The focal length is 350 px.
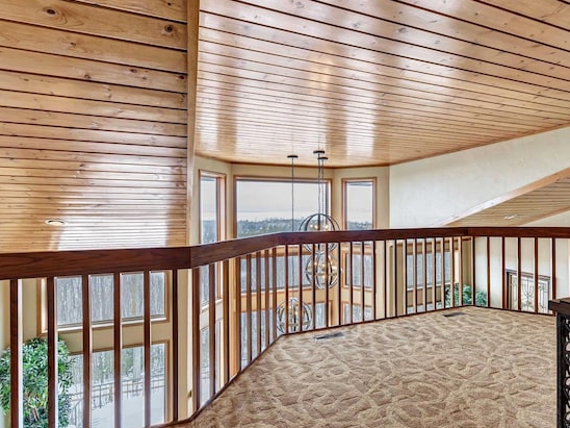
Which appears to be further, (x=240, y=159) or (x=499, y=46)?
(x=240, y=159)

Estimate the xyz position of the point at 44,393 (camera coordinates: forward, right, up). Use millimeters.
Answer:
(4892, -3337, -2477)

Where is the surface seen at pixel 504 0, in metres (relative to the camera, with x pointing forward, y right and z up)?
(1.79, 1.11, 1.08)

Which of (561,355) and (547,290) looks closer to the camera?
(561,355)

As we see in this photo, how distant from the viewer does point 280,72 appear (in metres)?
2.52

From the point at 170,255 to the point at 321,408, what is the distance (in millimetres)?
1318

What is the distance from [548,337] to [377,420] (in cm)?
220

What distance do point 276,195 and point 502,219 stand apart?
14.5 feet

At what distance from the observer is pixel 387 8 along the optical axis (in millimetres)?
1818

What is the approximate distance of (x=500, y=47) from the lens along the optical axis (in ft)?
7.35

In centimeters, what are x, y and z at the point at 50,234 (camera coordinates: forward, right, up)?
(480, -319, -28)

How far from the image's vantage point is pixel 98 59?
1.97 m

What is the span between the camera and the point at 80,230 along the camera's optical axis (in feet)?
15.6

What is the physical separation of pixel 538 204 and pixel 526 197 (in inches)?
35.3

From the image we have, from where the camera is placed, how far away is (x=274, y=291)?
312 cm

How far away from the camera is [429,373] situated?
2.59 meters

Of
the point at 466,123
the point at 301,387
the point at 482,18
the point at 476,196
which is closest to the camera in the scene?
the point at 482,18

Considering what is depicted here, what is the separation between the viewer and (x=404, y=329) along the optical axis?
3.49 metres

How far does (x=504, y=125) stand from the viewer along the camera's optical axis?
4.20 metres

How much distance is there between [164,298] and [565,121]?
6.58 m

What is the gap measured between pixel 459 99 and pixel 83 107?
3048 millimetres

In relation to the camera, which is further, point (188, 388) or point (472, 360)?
point (188, 388)

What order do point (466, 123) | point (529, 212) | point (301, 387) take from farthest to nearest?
point (529, 212) > point (466, 123) > point (301, 387)
